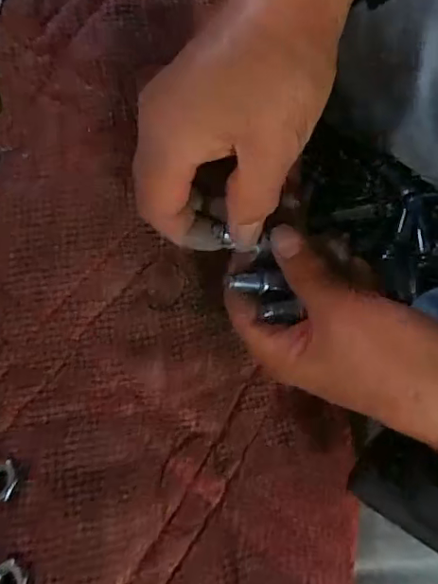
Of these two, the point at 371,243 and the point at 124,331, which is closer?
the point at 124,331

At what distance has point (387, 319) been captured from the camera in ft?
0.753

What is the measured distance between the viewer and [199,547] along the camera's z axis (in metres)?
0.255

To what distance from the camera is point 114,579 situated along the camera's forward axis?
242mm

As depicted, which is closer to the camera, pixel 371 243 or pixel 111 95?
pixel 111 95

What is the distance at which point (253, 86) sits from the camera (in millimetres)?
194

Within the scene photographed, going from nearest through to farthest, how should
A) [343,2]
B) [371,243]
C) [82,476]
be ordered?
[343,2] < [82,476] < [371,243]

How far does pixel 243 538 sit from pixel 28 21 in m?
0.281

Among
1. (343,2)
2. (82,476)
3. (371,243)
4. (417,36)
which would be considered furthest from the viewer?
(371,243)

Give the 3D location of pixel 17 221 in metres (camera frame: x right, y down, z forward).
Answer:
(-0.098, -0.036, 0.267)

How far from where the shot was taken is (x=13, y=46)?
28.0 cm

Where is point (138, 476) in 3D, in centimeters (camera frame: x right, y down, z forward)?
(-3.6, 8.1, 25.6)

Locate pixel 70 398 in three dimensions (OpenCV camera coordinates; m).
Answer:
(-0.068, 0.048, 0.259)

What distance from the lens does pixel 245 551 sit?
0.848 ft

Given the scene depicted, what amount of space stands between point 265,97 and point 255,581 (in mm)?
206

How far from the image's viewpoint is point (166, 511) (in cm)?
25.5

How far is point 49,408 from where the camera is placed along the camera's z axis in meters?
0.257

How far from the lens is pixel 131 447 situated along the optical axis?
0.259 m

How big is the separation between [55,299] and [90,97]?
0.101 m

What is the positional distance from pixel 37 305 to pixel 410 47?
0.280 metres

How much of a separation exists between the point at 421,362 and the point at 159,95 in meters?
0.152

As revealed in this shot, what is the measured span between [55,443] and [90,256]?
85mm

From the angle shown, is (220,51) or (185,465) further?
(185,465)
